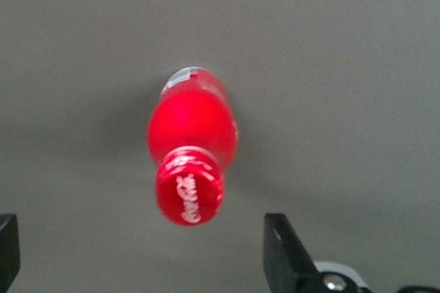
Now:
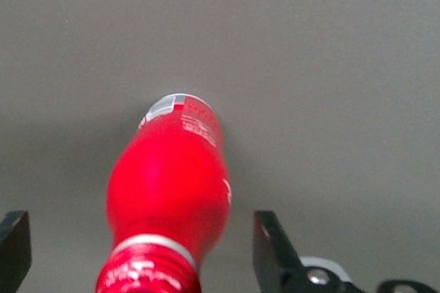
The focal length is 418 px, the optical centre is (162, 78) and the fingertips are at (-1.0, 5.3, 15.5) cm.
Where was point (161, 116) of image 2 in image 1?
[181, 82]
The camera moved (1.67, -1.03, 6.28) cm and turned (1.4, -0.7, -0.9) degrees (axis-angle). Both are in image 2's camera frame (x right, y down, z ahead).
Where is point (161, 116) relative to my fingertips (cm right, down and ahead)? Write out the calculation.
In image 1: (181, 82)
Lens distortion: small
Corrected for the turn = (181, 82) rotated by (-1.4, 0.7, 0.9) degrees = (186, 93)
Disparity in x = 186 - 161 = 25 px
Pixels from centre = 186 - 162 = 24 px
Depth = (focal length × move right - pixels from centre × move ahead) / disparity = (418 × 1.67 - 24 × 6.28) / 25 = (698.06 - 150.72) / 25 = 547.34 / 25 = 21.9 cm
Right of the camera = (x - centre x) × depth / focal length = (161 - 162) × 21.9 / 418 = -0.1 cm
Down from the camera = (y - centre y) × depth / focal length = (116 - 78) × 21.9 / 418 = 2.0 cm
From the fingertips = (right, down, depth) - fingertips = (-0.1, 2.0, 21.9) - (-1.0, 5.3, 15.5) = (0.9, -3.3, 6.4) cm
Between the fingers? no
